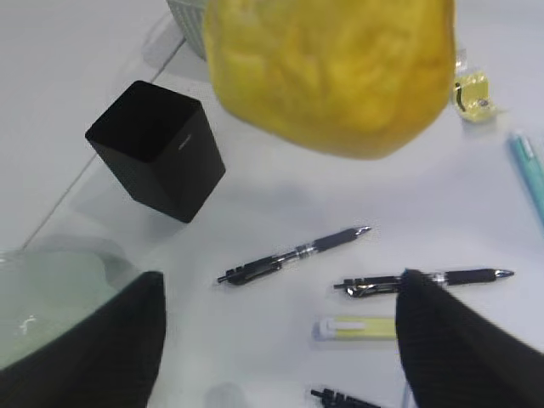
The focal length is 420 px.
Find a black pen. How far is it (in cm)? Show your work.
Location: (240, 275)
Opposite edges: (220, 282), (368, 231)
Size in pixels = √((368 - 220)² + (282 - 231)²) = 157 px
Actual size ≈ 14.2 cm
Distance = focal length × actual size / size in pixels = 420 × 14.2 / 157 = 38.0 cm
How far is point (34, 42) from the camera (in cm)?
59.8
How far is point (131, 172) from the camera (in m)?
0.365
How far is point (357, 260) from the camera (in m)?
0.372
